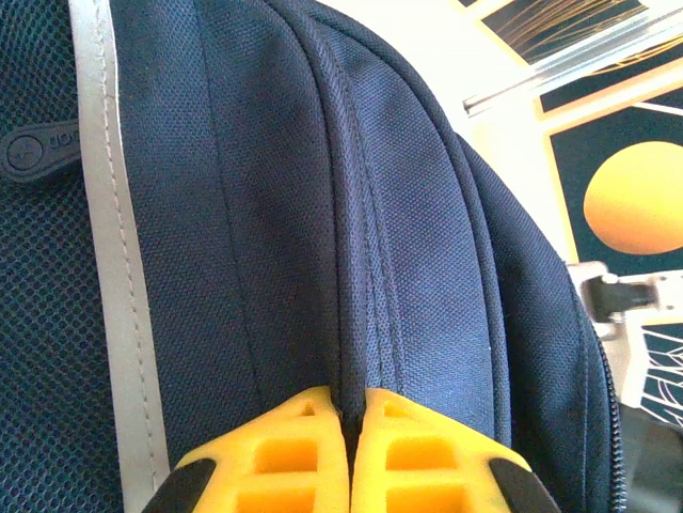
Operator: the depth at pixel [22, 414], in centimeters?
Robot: 9.6 cm
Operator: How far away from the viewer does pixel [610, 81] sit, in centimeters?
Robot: 69.0 cm
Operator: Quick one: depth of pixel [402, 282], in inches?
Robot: 4.3 in
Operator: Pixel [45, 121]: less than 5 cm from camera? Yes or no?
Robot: No
